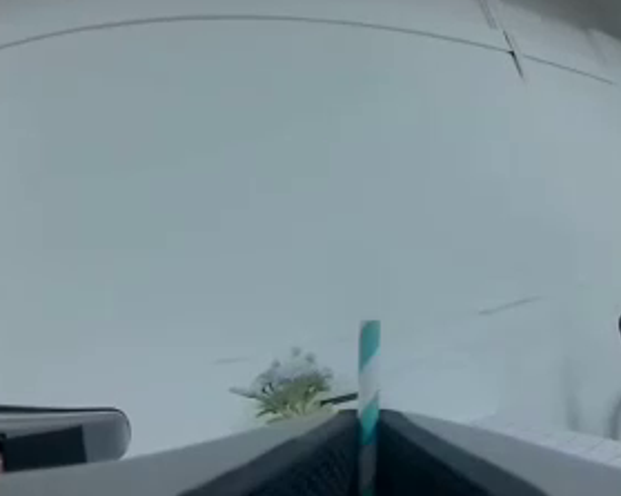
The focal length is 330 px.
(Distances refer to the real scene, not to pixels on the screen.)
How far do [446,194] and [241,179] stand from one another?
2.111 ft

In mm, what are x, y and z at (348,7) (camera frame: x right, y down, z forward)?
(124, -972, 1184)

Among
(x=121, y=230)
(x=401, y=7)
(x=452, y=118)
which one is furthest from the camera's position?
(x=401, y=7)

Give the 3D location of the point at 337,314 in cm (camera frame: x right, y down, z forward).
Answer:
(6.9, 18.0, 89.0)

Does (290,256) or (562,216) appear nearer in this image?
(290,256)

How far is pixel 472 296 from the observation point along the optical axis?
95.5cm

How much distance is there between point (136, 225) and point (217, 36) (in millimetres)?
702

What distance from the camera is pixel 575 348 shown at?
37.82 inches

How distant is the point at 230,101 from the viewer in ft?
3.29

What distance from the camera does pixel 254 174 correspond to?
0.95m

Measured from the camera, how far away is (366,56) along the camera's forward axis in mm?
1125

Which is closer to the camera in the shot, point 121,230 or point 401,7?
point 121,230

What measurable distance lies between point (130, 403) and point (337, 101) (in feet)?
3.48

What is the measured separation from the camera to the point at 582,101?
1.30m

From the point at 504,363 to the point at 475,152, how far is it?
0.74 m

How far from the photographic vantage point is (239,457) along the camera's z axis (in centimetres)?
7.7

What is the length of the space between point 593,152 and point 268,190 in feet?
4.91

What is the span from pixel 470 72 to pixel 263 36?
0.83 meters

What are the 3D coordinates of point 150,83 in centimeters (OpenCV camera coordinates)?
(-51.9, -51.4, 98.0)

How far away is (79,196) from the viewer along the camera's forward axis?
2.856 ft

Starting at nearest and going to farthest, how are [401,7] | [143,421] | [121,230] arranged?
1. [143,421]
2. [121,230]
3. [401,7]

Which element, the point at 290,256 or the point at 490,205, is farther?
the point at 490,205

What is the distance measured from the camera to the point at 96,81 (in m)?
0.96
